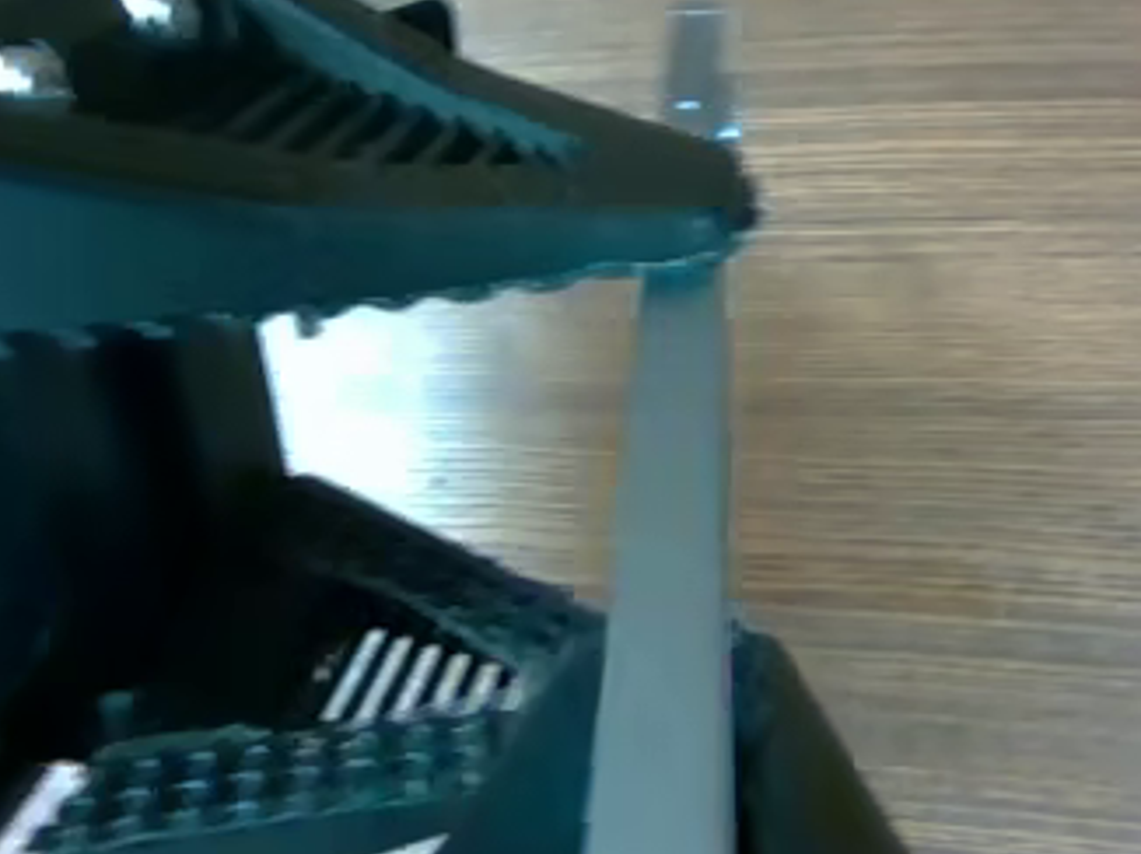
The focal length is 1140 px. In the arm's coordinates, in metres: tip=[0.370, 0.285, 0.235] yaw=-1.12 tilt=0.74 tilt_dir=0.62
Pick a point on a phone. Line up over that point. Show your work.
Phone: at (680, 418)
Spot straight below the gripper: (672, 690)
Gap right in the picture ≈ 0.002 m
Gap up in the picture ≈ 0.021 m
Picture right, in the arm's axes = (cos(yaw), sin(yaw)) = (cos(-1.12), sin(-1.12)) = (0.436, -0.900)
Picture up, in the arm's axes = (-sin(yaw), cos(yaw)) = (0.900, 0.436)
Move = gap right × picture right + gap up × picture up = 0.002 × (0.436, -0.900) + 0.021 × (0.900, 0.436) = (0.020, 0.007) m
Target = tip + move = (0.370, 0.285) + (0.020, 0.007) = (0.390, 0.292) m
Distance to move = √(0.020² + 0.007²) = 0.021 m
Lined up before the move (within 0.02 m)? 0.021 ≥ 0.02, so no
